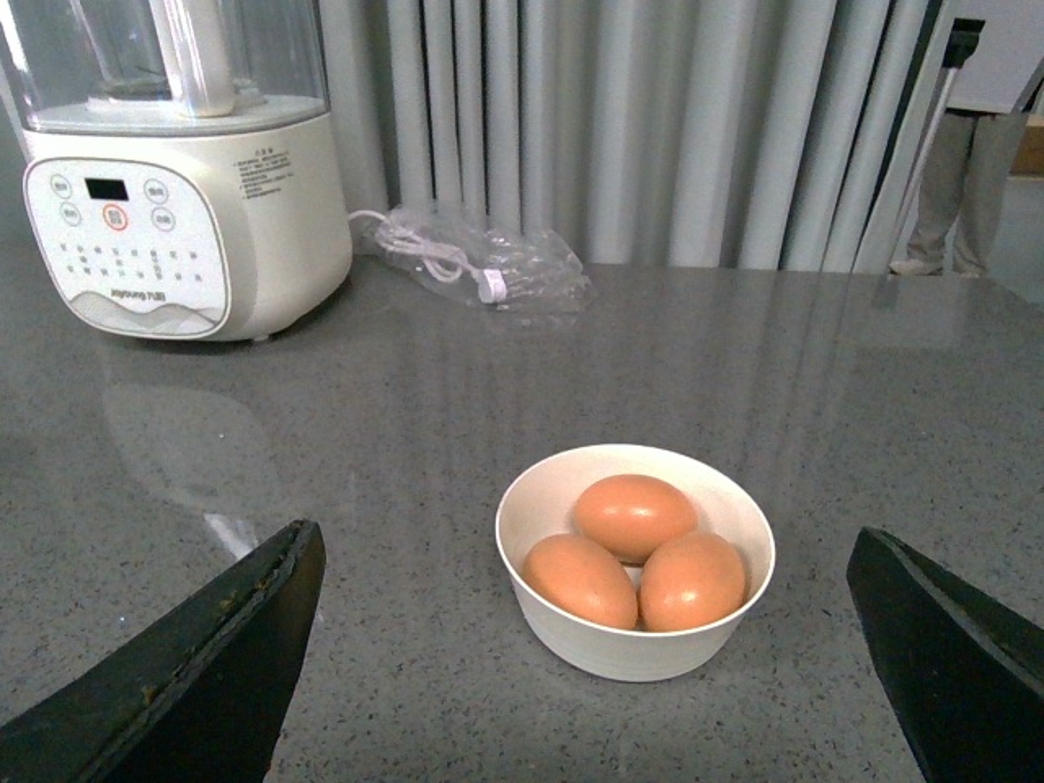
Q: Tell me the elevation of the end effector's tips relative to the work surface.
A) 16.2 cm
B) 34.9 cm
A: A)
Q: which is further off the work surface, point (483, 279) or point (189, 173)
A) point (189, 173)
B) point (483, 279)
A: A)
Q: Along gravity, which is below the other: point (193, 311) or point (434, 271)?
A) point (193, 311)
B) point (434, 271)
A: B)
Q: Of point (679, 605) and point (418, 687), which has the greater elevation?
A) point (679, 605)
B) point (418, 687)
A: A)
